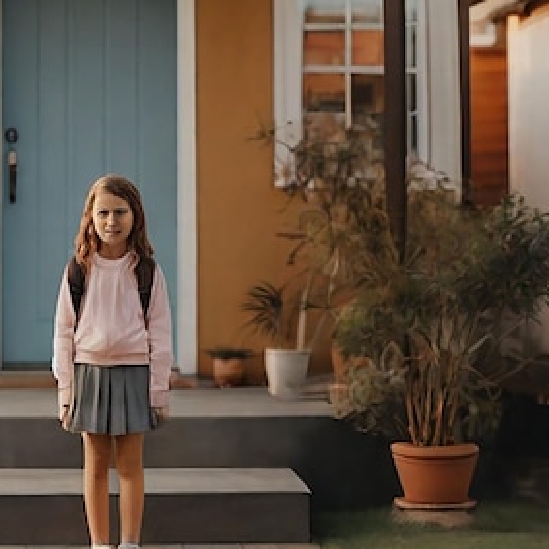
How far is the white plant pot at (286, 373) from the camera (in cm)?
780.5
